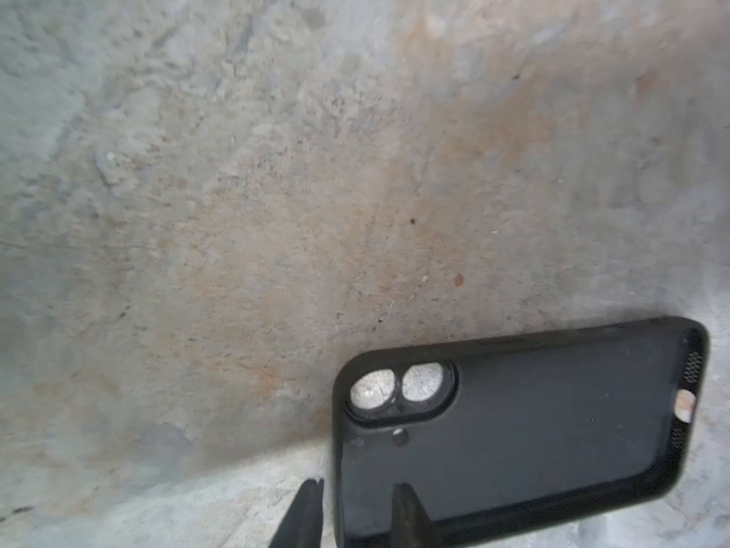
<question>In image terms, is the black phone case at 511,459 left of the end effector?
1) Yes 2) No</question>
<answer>2</answer>
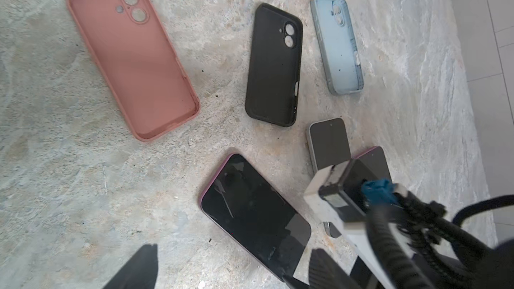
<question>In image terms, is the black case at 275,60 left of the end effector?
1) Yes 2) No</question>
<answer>2</answer>
